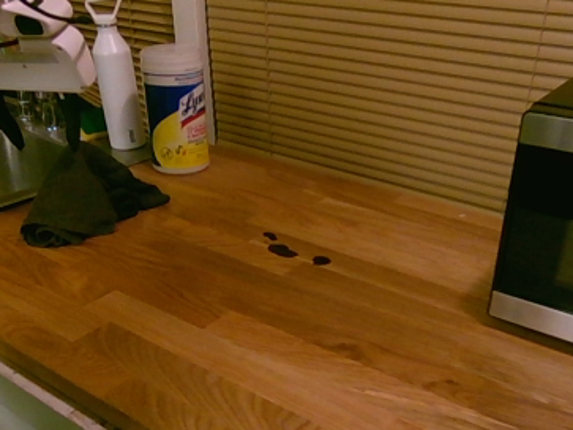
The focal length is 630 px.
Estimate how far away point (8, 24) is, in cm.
73.8
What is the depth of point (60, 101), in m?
0.831
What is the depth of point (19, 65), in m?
0.795
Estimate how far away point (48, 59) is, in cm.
78.5
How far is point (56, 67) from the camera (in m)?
0.788
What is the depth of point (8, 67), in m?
0.800
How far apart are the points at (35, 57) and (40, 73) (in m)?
0.020
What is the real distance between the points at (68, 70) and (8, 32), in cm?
7.6
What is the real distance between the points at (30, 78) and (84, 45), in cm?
8.4
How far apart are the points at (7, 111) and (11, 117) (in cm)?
1.3
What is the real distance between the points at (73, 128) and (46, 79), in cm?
7.7
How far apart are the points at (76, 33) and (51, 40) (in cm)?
3.8
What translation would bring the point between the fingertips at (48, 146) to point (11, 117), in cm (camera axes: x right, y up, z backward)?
-4.1, 3.4, 2.4
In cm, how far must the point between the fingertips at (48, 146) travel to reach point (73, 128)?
6.4
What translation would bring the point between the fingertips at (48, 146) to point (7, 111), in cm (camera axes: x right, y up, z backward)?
-4.3, 4.0, 3.5
